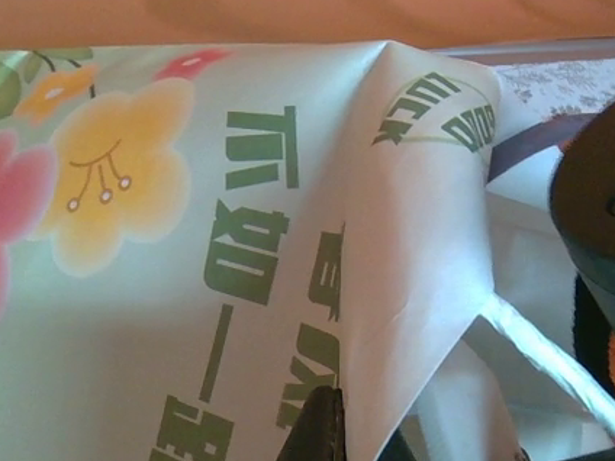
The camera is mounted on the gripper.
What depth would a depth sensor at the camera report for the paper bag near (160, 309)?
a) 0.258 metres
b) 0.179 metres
b
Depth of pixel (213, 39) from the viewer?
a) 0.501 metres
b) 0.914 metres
a
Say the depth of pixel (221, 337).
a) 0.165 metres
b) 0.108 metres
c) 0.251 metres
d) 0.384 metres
a
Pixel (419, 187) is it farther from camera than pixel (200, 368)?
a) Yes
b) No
b
